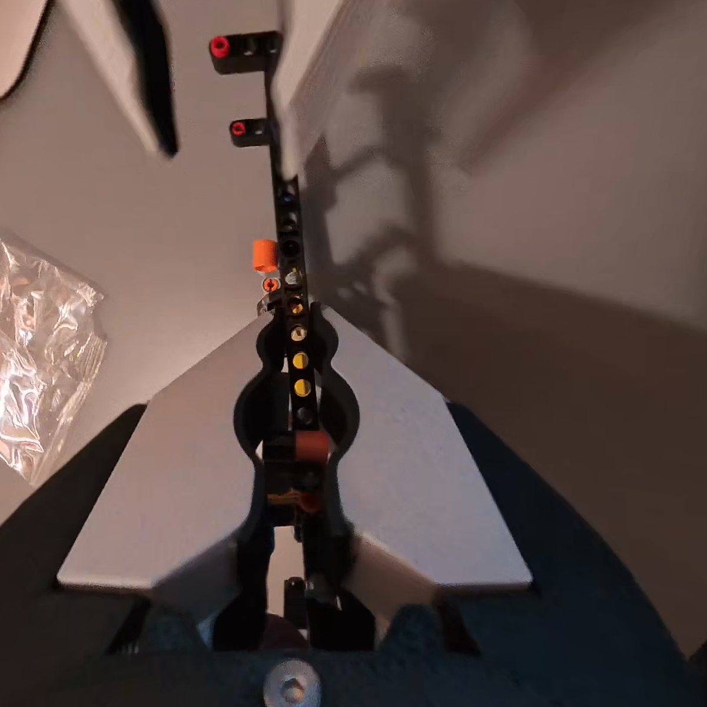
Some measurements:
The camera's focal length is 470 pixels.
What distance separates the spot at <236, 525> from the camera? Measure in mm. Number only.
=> 68
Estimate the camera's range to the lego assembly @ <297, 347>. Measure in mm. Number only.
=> 127
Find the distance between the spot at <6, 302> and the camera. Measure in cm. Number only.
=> 23.2
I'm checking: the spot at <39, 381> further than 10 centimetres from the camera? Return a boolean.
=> true
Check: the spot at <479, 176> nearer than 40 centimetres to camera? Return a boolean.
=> true
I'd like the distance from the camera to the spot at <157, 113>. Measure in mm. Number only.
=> 103
